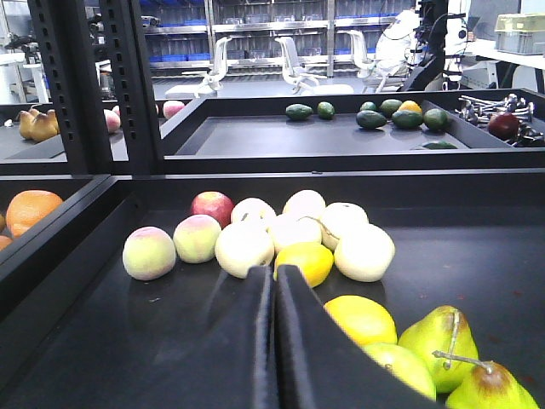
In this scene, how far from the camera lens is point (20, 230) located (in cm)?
70.7

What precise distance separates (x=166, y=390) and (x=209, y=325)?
1.616ft

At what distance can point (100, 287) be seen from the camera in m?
0.615

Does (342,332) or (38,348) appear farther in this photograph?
(38,348)

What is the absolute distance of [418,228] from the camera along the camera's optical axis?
735 mm

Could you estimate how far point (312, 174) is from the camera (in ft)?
2.668

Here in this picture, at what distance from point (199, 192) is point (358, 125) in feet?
2.318

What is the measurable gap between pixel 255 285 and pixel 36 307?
0.517 meters

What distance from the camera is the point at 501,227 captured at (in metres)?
0.723

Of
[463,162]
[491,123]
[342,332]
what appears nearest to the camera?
[342,332]

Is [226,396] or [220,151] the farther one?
[220,151]

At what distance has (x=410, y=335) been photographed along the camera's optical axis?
0.422 meters

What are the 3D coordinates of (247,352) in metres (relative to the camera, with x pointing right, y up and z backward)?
(-0.004, -0.028, -0.074)

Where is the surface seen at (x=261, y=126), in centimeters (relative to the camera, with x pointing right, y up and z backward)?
(-2.8, 22.0, -143.1)

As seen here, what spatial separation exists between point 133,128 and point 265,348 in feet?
2.649

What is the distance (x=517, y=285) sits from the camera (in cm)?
57.1

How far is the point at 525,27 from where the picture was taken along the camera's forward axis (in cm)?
239.1

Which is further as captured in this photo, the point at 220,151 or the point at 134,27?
the point at 220,151

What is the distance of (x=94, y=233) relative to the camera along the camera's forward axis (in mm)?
684

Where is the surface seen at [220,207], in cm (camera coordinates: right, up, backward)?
(-8.4, -2.8, -72.5)

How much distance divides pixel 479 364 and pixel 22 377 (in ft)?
1.499

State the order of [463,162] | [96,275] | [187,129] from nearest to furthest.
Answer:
[96,275] → [463,162] → [187,129]

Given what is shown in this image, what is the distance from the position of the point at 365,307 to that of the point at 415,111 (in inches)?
39.85
